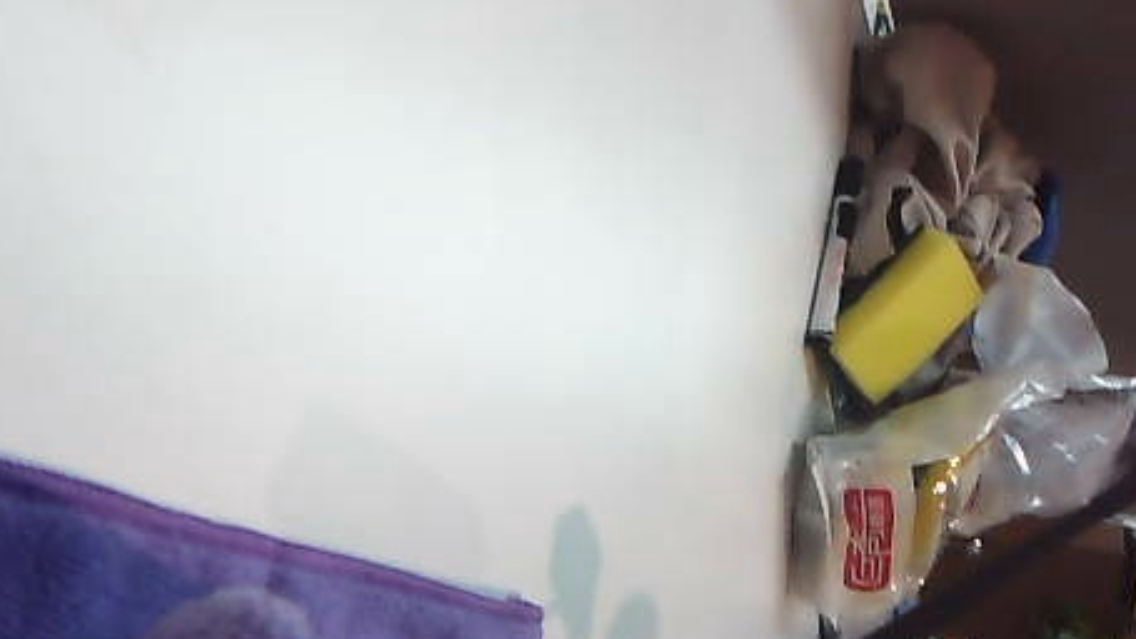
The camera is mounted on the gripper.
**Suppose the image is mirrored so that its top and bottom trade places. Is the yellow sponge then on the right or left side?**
right

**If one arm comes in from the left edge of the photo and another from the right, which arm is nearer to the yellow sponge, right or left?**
right

